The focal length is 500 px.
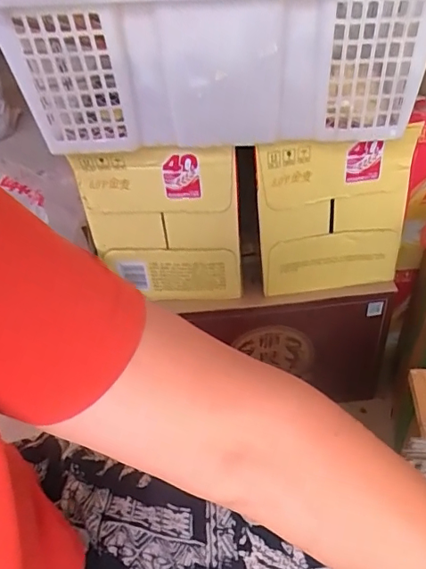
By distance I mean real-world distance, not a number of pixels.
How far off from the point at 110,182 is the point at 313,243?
29.4 centimetres

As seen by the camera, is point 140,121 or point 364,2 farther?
point 140,121

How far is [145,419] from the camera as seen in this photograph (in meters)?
0.234

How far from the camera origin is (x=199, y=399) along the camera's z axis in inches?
9.53

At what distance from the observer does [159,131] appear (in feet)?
1.926

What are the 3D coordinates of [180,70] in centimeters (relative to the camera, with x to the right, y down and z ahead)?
(-3.1, -21.7, 54.4)

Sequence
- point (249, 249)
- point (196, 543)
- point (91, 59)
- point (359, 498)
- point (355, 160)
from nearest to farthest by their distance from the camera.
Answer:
point (359, 498) < point (196, 543) < point (91, 59) < point (355, 160) < point (249, 249)

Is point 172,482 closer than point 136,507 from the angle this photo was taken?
Yes

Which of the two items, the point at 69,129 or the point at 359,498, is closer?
the point at 359,498

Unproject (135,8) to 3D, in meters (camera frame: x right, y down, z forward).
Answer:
(-0.072, -0.257, 0.511)

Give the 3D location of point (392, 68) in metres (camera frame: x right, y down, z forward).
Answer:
(0.196, -0.232, 0.557)

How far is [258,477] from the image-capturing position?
25.9cm

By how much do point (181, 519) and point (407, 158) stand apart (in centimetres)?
53.2

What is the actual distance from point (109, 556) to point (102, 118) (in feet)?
1.477

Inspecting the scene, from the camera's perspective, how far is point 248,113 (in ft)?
1.866

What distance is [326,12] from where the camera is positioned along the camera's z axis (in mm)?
493

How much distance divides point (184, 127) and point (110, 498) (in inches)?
15.65

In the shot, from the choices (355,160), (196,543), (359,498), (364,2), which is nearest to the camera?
(359,498)

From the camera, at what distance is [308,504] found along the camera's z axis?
10.22 inches

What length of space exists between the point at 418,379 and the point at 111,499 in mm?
439

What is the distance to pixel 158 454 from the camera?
9.75 inches

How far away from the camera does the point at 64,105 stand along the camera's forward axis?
0.570m

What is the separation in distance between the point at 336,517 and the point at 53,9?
1.643 feet
